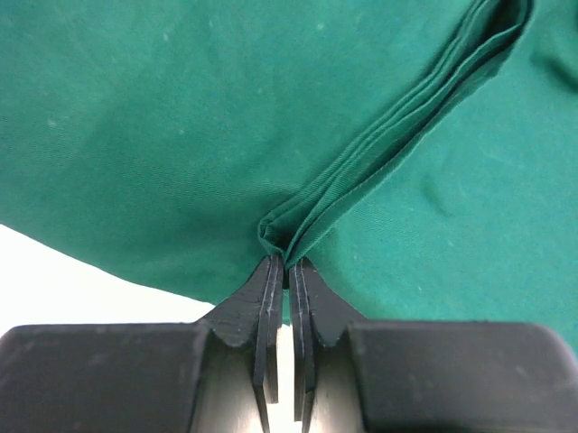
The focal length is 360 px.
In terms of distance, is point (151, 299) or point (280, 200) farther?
point (151, 299)

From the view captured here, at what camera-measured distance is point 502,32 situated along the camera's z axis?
0.569 feet

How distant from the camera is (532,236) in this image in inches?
8.30

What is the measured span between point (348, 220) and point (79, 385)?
0.159m

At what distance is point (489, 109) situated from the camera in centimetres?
19.4

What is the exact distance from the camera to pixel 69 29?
0.151 m

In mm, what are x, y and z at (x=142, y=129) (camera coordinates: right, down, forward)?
(-69, -41, 167)

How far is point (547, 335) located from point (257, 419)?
0.056 m

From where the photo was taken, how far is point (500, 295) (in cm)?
21.2

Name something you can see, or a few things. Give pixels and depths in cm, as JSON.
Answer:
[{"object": "drape", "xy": [397, 118], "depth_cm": 17.4}]

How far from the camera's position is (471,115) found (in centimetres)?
19.2

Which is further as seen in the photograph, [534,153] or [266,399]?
[534,153]

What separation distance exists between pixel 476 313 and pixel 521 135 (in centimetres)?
10.6

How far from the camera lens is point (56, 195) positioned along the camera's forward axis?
169mm

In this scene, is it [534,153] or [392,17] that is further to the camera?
[534,153]

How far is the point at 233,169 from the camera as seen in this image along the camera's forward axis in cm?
17.1

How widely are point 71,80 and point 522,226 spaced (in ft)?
0.823

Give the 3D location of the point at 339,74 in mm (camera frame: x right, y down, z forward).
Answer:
(25, -68, 172)
